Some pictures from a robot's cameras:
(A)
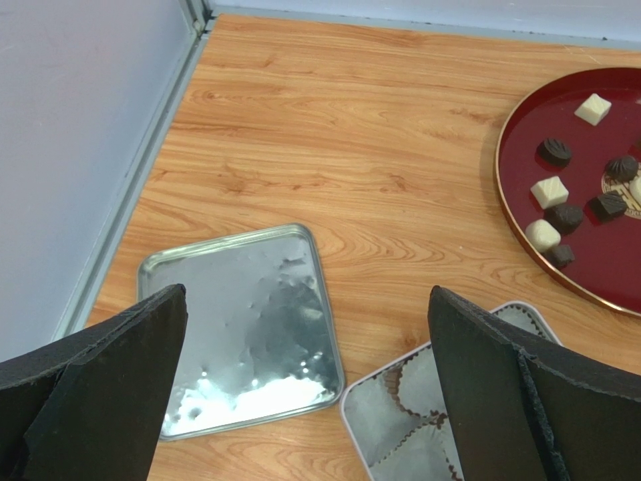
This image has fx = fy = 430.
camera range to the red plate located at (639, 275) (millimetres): 422
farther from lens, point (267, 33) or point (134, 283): point (267, 33)
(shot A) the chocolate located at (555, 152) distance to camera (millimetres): 471
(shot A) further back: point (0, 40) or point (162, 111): point (162, 111)
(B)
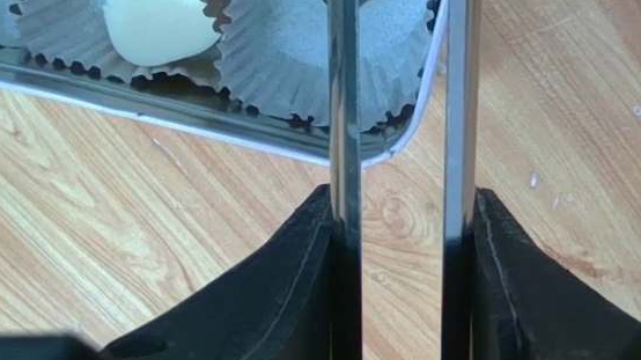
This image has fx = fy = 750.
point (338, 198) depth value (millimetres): 134
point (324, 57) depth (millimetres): 215
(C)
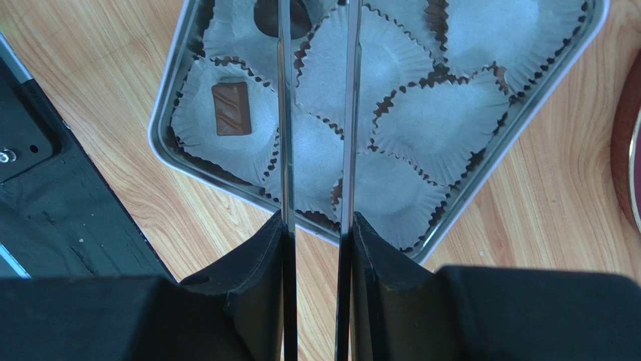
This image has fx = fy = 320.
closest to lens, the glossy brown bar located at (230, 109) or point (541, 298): point (541, 298)
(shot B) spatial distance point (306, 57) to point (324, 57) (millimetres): 5
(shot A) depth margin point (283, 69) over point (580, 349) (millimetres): 170
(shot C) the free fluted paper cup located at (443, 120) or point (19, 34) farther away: point (19, 34)
